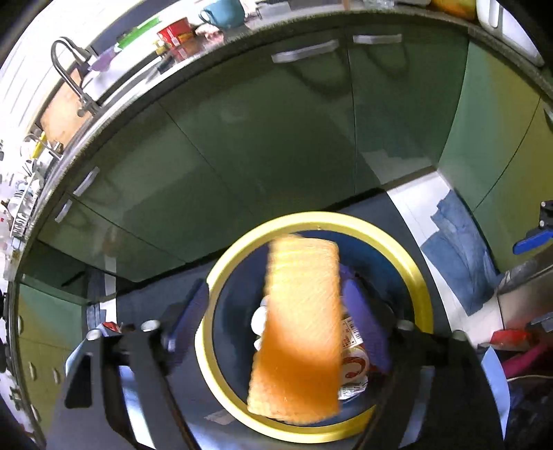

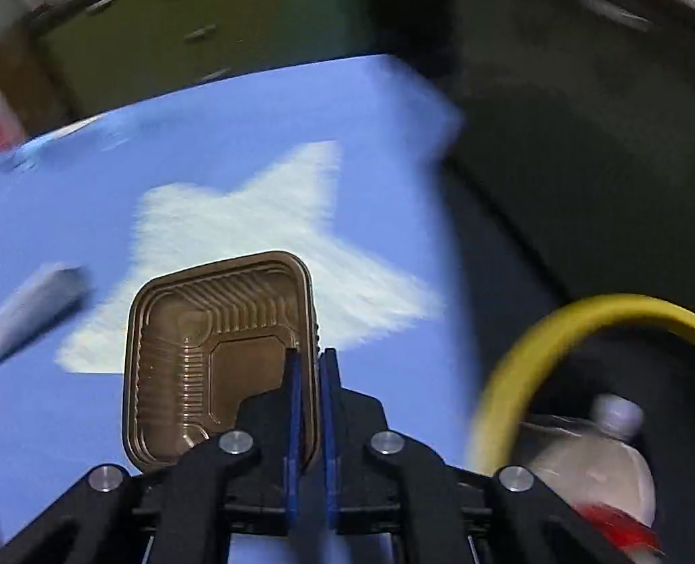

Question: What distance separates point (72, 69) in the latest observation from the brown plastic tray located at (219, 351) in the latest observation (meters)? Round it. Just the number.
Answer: 1.80

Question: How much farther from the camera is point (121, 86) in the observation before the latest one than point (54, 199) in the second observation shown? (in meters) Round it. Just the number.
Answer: 0.26

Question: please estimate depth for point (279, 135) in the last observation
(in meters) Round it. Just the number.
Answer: 0.28

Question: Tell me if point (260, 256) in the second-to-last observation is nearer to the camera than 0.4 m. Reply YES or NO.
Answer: YES.

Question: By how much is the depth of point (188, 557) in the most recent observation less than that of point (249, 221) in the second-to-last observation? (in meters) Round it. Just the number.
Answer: 0.72

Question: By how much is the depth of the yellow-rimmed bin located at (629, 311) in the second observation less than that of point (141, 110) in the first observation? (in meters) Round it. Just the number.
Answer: 0.08

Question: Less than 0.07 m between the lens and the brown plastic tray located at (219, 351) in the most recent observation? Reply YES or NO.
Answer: NO.

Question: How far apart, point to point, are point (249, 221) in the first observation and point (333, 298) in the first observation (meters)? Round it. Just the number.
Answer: 0.67

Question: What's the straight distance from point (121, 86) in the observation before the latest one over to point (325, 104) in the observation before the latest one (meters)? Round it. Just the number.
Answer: 0.83

